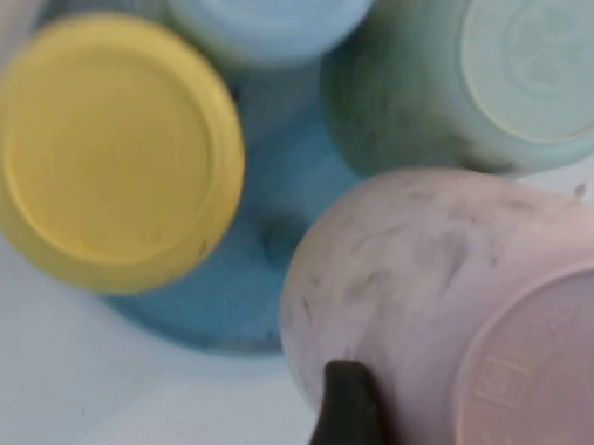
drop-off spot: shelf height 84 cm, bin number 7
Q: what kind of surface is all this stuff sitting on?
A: a plain white surface
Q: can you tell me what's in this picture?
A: a blurry close-up of several pastel cups, including pink, yellow and green ones, with a round blue piece beneath some of them on a white surface.
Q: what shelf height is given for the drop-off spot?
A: the shelf height given is 84 cm.
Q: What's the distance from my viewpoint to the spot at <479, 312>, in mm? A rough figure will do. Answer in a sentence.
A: The depth is 97 millimeters.
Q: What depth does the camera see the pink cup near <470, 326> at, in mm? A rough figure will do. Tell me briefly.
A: Roughly 97 millimeters.
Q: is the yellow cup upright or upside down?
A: upside down
